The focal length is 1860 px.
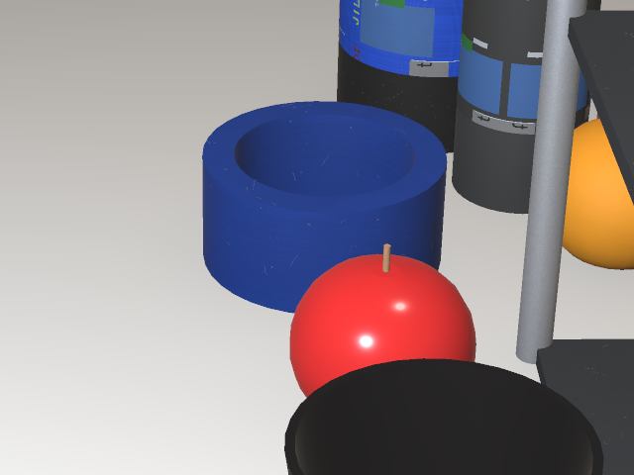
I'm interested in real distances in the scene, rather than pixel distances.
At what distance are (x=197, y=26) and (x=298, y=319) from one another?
1.237ft

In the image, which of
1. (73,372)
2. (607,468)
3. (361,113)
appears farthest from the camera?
(361,113)

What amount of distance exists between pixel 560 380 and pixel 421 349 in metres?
0.081

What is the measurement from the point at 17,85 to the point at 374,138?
0.224 metres

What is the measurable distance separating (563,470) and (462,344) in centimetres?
11.8

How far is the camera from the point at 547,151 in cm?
68.5

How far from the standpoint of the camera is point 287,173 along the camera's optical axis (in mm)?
823

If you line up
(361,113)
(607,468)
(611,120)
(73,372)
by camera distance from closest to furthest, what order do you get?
(611,120) < (607,468) < (73,372) < (361,113)

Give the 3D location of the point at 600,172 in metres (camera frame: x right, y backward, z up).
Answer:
(0.116, -0.760, 0.026)

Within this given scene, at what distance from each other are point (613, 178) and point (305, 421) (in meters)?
0.260

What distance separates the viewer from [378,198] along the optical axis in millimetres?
746

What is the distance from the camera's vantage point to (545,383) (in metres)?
0.708

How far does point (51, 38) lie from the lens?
996 mm

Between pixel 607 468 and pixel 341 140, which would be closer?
pixel 607 468

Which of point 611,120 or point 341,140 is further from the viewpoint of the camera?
point 341,140

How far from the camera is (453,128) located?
2.894 ft

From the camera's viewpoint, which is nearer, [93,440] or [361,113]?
[93,440]

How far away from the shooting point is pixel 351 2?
0.874 metres

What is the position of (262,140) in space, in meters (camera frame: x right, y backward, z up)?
(-0.024, -0.806, 0.042)

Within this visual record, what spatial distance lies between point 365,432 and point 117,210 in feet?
0.959

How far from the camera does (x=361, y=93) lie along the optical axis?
88.8 cm

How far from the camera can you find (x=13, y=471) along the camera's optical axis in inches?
26.08

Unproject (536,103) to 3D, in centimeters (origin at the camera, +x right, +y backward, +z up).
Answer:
(9.5, -81.0, 5.8)
